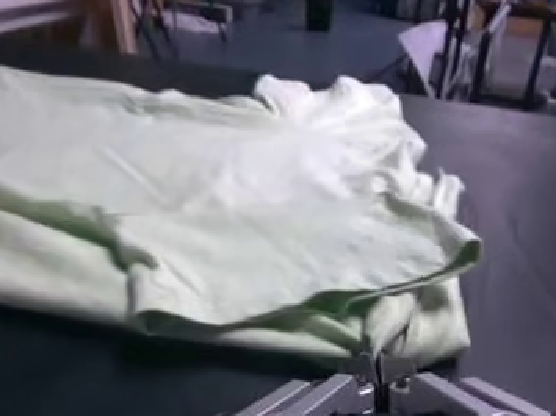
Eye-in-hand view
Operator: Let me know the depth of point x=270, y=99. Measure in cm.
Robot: about 53.6 cm
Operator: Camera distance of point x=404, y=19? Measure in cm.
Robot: about 600.8 cm
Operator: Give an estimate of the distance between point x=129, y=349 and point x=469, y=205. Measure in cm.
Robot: about 25.9 cm
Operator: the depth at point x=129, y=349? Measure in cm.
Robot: about 25.3 cm
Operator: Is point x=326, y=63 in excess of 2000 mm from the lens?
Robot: yes
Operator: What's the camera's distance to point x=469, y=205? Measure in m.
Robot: about 0.379 m
